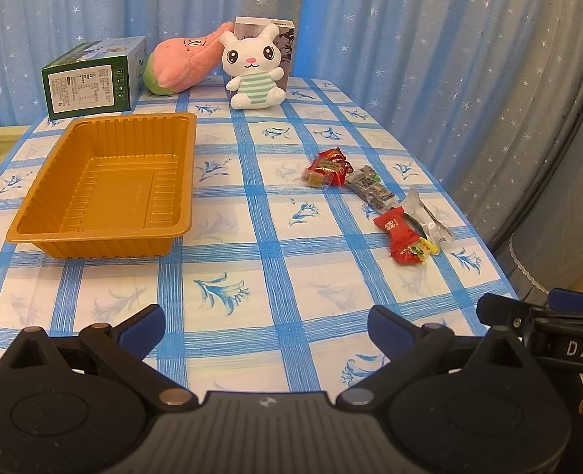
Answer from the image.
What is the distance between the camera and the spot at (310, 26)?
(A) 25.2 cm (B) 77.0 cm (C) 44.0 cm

(B)

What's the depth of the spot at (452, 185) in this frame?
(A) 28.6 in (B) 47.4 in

(B)

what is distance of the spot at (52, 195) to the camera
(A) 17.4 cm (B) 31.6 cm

(B)

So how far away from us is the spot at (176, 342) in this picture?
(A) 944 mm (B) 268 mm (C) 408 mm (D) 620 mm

(B)

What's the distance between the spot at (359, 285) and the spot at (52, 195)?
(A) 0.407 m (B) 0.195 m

(A)

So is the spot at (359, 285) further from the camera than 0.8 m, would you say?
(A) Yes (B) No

(B)

